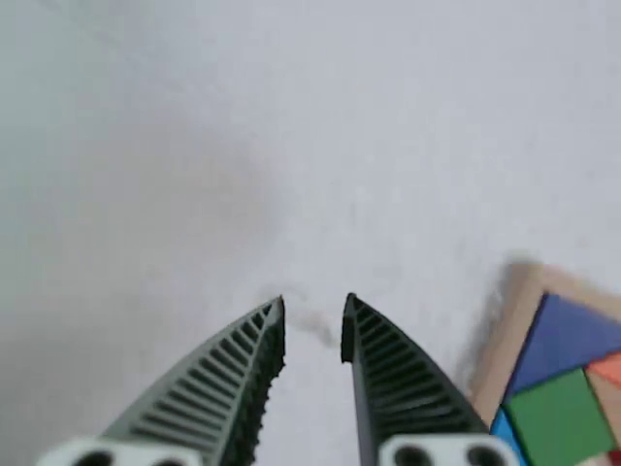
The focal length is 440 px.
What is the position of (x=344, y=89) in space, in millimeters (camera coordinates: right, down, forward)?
(18, -54, 174)

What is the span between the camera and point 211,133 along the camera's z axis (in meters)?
0.169

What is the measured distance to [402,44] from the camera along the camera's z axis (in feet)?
0.582

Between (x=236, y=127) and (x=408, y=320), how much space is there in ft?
0.326

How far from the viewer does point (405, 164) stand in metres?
0.174

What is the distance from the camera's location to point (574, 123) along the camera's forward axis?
0.595 feet

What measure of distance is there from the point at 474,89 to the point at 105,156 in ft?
0.481

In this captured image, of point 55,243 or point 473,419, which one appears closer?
point 473,419

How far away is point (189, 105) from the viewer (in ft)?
0.553

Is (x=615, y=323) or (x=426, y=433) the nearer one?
(x=426, y=433)

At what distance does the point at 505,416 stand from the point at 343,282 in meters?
0.077

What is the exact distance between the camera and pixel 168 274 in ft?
0.540

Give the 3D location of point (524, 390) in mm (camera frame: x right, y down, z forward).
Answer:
(84, 61, 165)

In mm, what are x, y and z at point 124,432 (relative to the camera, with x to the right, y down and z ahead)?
(-33, 38, 83)

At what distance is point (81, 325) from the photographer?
0.529 feet

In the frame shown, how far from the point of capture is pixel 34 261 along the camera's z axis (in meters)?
0.161

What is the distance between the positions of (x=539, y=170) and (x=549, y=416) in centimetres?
9.4

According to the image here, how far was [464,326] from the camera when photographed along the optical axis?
17.2cm

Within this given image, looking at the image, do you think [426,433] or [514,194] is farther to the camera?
[514,194]

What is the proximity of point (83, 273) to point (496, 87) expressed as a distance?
0.175m

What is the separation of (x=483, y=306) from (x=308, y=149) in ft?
0.302
